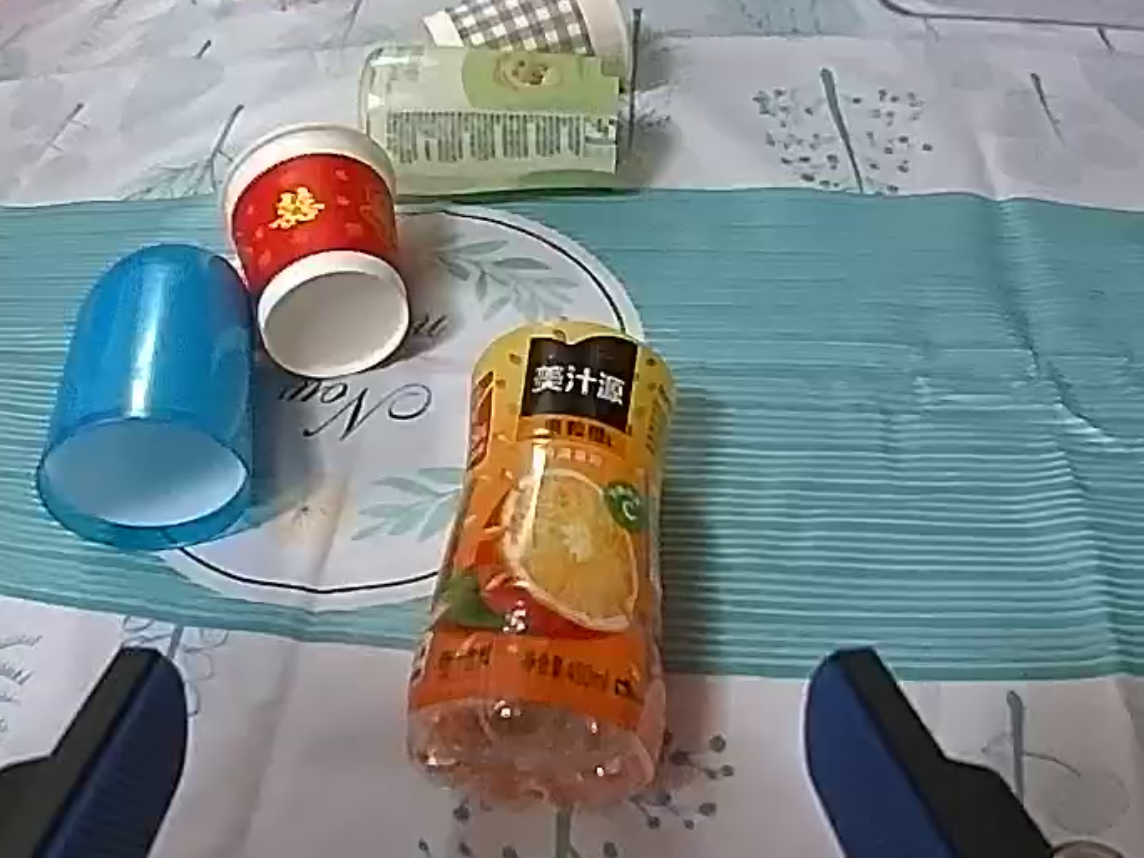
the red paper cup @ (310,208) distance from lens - 35.6 centimeters
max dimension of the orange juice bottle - 13.2 centimeters
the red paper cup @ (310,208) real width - 5.8 centimeters
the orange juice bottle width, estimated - 5.3 centimeters
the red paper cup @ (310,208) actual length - 9.6 centimeters
